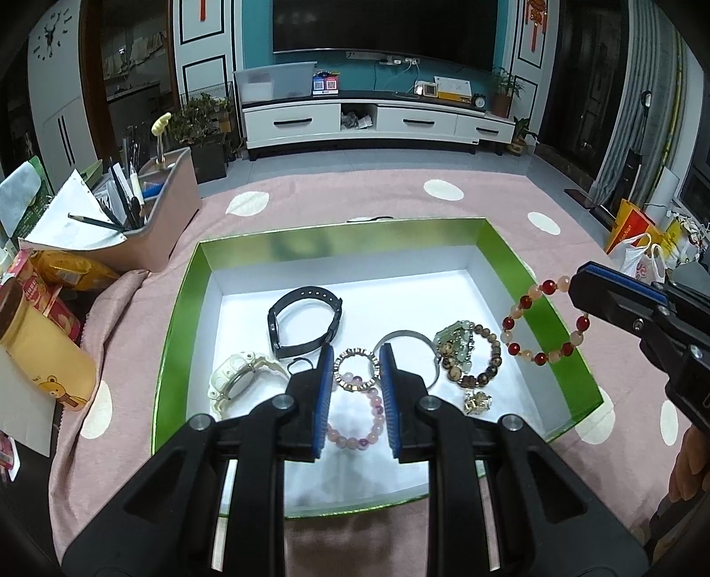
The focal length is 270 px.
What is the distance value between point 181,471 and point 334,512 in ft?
0.25

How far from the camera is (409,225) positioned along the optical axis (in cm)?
23.6

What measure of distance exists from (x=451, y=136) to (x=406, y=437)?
6.804ft

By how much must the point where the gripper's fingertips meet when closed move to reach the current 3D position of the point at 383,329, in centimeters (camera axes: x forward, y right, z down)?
(10.9, 2.6, 0.8)

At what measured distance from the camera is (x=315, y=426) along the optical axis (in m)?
0.07

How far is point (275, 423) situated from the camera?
2.71 inches

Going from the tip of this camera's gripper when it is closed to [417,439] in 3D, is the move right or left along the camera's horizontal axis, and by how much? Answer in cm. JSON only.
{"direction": "right", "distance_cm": 1.8}

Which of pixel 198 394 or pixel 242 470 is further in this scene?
pixel 198 394

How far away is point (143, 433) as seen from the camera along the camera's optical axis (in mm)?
151

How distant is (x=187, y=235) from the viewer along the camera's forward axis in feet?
1.08

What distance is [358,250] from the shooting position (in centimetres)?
24.6

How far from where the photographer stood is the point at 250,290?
258 millimetres

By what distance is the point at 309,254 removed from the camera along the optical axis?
240mm

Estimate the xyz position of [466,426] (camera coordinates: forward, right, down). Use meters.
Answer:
(0.066, 0.032, 0.042)

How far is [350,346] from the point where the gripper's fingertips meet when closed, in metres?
0.10

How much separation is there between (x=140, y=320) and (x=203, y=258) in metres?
0.12

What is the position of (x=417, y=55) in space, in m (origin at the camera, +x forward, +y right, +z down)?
(1.404, 0.445, -1.606)

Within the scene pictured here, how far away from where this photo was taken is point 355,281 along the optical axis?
274 mm

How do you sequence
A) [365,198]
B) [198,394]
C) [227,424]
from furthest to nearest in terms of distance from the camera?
1. [365,198]
2. [198,394]
3. [227,424]

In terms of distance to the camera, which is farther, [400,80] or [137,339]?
[400,80]

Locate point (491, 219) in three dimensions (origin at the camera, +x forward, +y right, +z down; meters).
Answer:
(0.381, 0.212, -0.097)

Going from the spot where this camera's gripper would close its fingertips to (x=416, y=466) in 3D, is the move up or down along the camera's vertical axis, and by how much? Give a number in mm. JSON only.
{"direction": "down", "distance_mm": 96}

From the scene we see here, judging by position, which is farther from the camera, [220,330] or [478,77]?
[478,77]

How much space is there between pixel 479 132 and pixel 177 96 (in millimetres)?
2237

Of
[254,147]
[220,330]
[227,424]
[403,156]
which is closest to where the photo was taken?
[227,424]

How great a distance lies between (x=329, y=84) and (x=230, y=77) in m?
0.69

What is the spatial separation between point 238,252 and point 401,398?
0.632 feet
